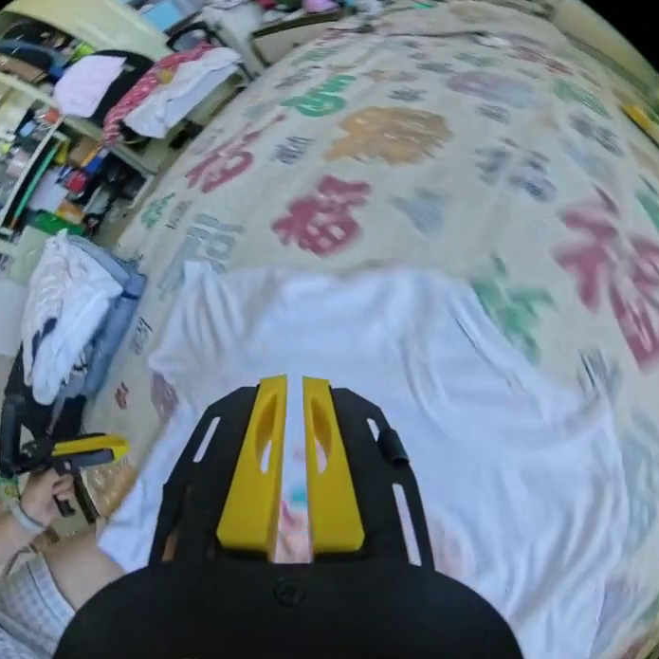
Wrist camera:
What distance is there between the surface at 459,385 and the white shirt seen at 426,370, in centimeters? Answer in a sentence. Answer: That's roughly 3.3 cm.
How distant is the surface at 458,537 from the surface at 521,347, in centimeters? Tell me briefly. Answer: Somewhere around 17.9 cm.
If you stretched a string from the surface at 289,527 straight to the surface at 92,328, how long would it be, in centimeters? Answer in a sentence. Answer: The distance is about 40.1 cm.
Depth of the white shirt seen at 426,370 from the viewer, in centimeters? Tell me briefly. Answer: Somewhere near 23.3 cm.
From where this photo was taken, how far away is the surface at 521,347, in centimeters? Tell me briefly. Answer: Somewhere near 21.2 cm.
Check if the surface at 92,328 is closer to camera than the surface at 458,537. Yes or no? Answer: no
